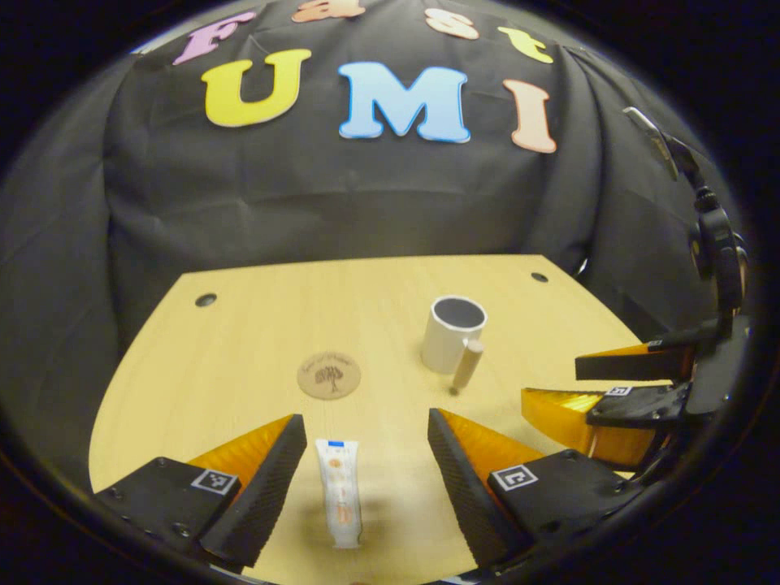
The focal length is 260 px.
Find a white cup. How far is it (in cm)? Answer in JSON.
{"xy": [453, 335], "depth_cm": 34.5}
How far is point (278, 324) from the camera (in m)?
0.533
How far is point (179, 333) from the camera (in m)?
0.485
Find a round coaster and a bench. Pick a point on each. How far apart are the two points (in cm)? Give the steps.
Round coaster: pixel (329, 375), depth ~ 41.7 cm
Bench: pixel (235, 341), depth ~ 48.1 cm
Difference in the image plane ~ 21.4 cm
Depth difference = 48.1 - 41.7 = 6.4 cm
Straight-line distance = sqrt(difference in the image plane**2 + depth difference**2) = sqrt(21.4**2 + 6.4**2) = 22.3 cm
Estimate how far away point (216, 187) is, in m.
0.676
